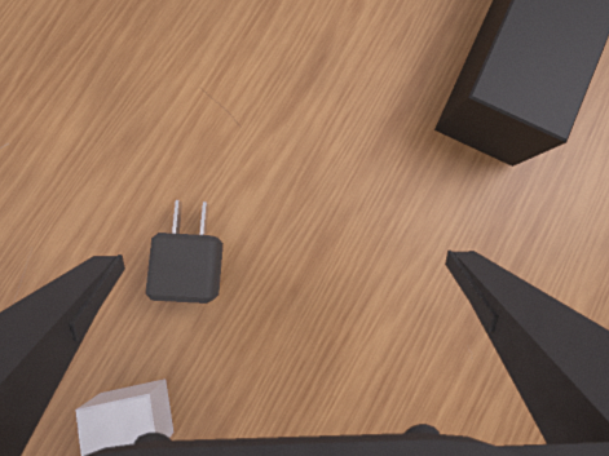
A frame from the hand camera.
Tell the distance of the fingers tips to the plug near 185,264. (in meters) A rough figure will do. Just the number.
0.07

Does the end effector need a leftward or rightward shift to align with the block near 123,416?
left

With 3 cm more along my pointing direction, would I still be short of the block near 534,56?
yes

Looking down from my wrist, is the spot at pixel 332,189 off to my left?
no

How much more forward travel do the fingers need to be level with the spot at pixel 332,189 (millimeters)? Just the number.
83

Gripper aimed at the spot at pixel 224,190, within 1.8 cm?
no

